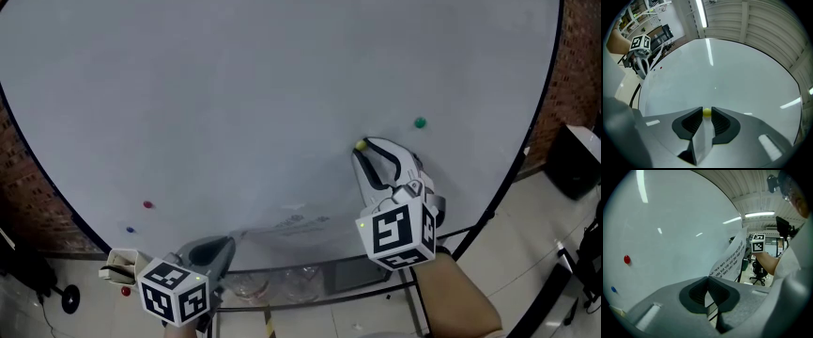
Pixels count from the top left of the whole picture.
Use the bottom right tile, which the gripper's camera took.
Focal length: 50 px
Question: Who's farther from the camera here, the spot at pixel (675, 236) or the spot at pixel (699, 256)?
Answer: the spot at pixel (699, 256)

Question: Who's farther from the camera here, the spot at pixel (687, 219) or the whiteboard at pixel (668, 229)?
Answer: the spot at pixel (687, 219)

Question: Who's farther from the camera here, the spot at pixel (716, 233) or the spot at pixel (700, 265)?
Answer: the spot at pixel (716, 233)

